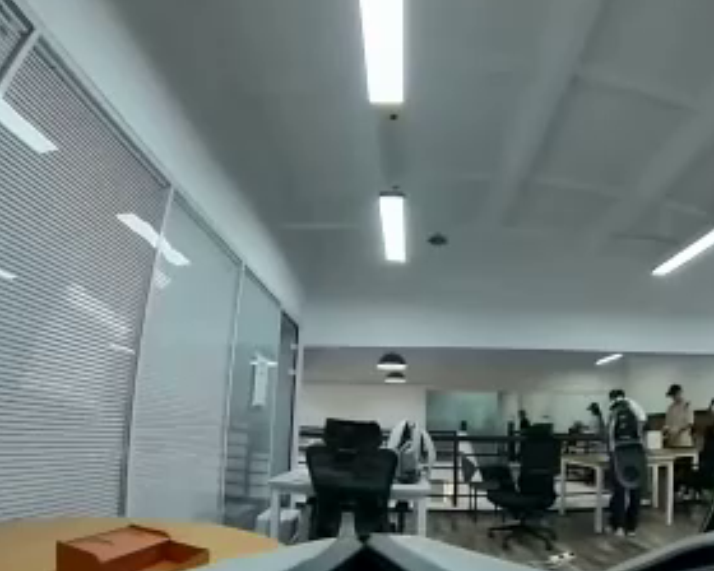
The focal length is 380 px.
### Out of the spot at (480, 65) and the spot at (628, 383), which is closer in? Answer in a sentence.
The spot at (480, 65) sits closer.

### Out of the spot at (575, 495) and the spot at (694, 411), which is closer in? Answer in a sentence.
The spot at (575, 495) sits closer.

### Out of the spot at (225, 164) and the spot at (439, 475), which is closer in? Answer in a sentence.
The spot at (225, 164) sits closer.

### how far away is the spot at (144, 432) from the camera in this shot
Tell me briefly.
Estimated at 1.75 meters.

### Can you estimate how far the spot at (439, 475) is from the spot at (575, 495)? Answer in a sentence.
That's roughly 1.77 meters.

